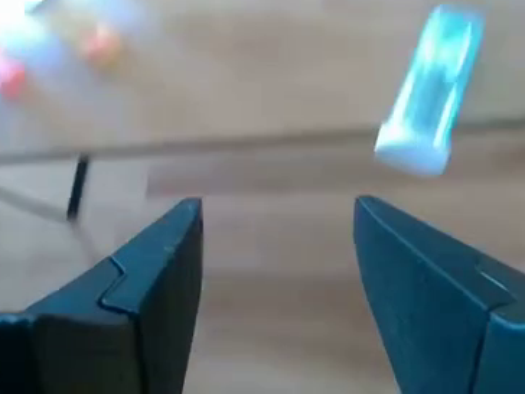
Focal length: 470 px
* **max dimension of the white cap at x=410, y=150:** 3 cm
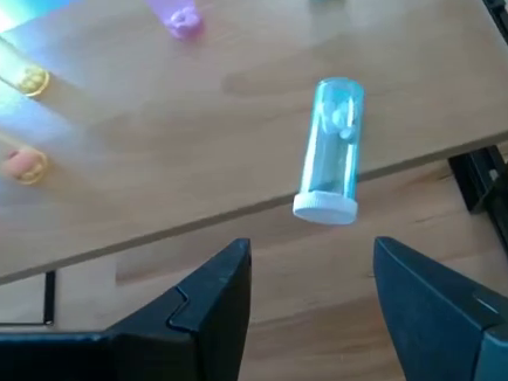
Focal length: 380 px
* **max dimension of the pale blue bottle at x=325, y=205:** 7 cm
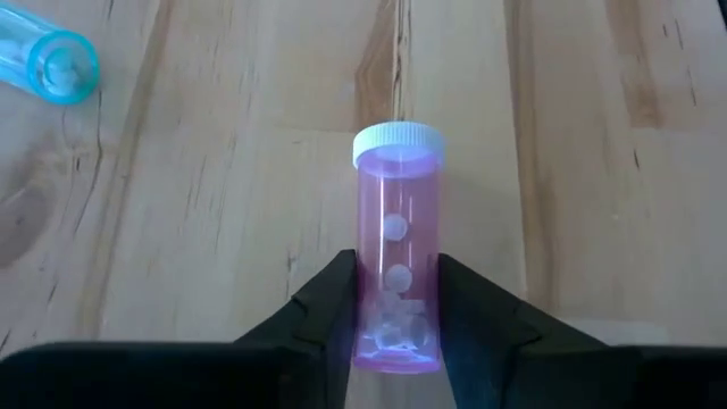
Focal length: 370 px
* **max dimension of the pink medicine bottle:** 6 cm
